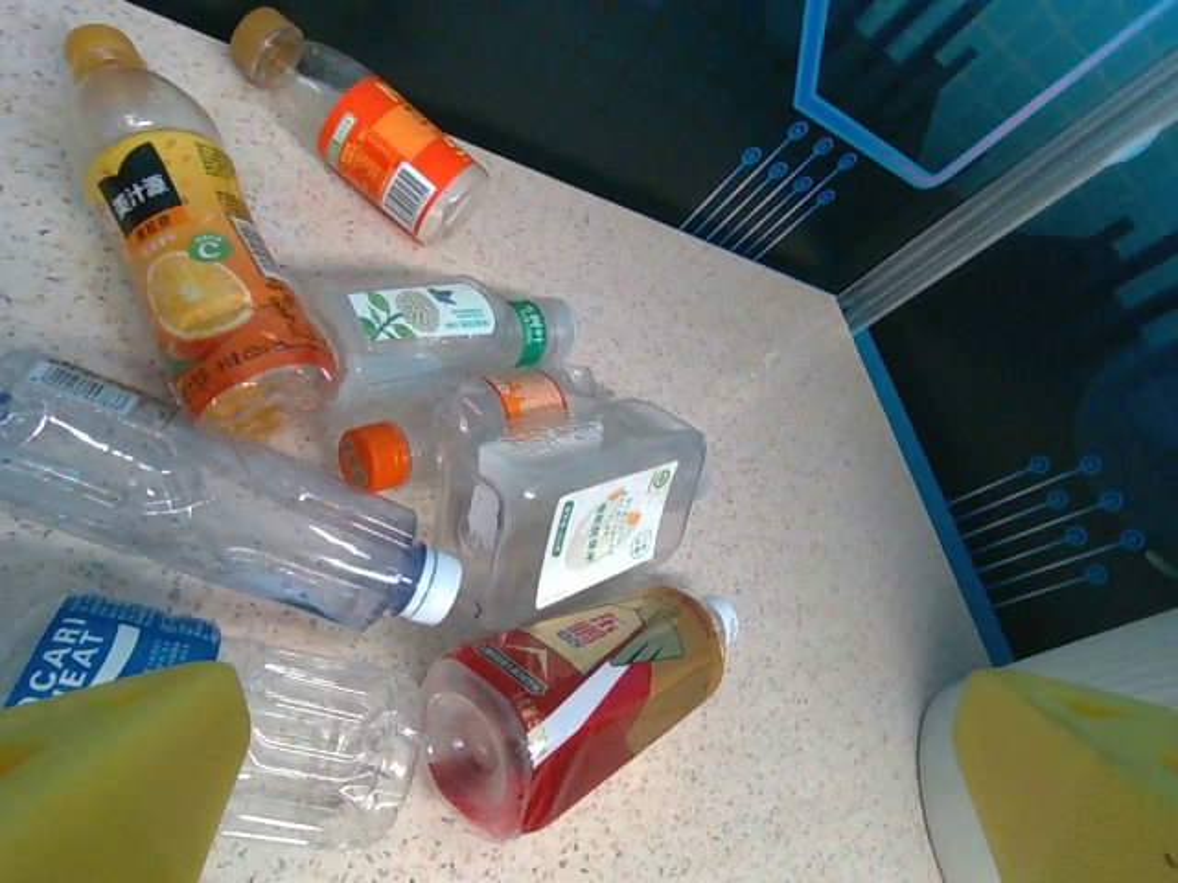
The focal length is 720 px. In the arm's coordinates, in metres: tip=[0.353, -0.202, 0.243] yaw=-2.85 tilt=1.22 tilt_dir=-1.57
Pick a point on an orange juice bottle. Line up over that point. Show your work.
Orange juice bottle: pixel (186, 258)
Spot straight below the gripper: (193, 864)
Gap right in the image ≈ -0.081 m
Gap up in the image ≈ 0.201 m
Image right, in the arm's axes = (cos(yaw), sin(yaw)) = (cos(-2.85), sin(-2.85)) = (-0.958, -0.287)
Image up, in the arm's axes = (-sin(yaw), cos(yaw)) = (0.287, -0.958)
Move = gap right · image right + gap up · image up = -0.081 · (-0.958, -0.287) + 0.201 · (0.287, -0.958) = (0.135, -0.169) m
Target = tip + move = (0.353, -0.202) + (0.135, -0.169) = (0.488, -0.371) m
Length of the move = √(0.135² + (-0.169)²) = 0.216 m
Lined up to begin with (within 0.02 m)? 0.216 ≥ 0.02, so no
